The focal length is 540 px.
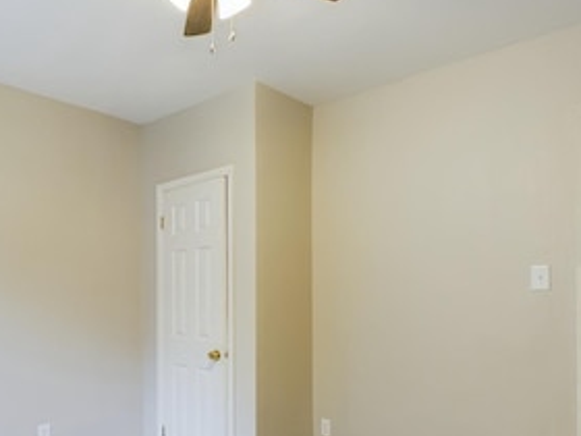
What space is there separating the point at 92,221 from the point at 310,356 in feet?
5.78

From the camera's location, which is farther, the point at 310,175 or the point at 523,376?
the point at 310,175

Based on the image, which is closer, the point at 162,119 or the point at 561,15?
the point at 561,15

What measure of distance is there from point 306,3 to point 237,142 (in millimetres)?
1031

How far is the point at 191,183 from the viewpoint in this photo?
3628mm

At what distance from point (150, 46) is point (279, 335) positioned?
1.81 meters

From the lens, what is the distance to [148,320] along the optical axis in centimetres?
374

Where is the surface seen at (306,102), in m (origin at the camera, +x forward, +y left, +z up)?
(3.86, -0.05, 0.73)

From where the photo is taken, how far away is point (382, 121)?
3651mm

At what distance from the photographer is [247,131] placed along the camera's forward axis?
135 inches

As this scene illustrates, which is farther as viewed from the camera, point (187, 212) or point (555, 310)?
point (187, 212)

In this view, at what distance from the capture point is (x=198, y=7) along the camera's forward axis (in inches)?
82.2

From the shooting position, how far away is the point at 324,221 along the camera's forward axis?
12.4ft

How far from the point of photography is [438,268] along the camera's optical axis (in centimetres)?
332

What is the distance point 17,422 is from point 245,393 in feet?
4.67

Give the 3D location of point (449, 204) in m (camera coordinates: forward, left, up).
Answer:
(3.35, -0.86, 0.04)

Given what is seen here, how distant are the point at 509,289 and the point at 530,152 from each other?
0.71 metres

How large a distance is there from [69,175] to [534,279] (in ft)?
9.19

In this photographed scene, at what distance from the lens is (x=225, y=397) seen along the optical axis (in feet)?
10.6

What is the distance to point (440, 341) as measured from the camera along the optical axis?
128 inches

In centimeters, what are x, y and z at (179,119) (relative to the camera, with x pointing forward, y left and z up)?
(380, 80, 65)
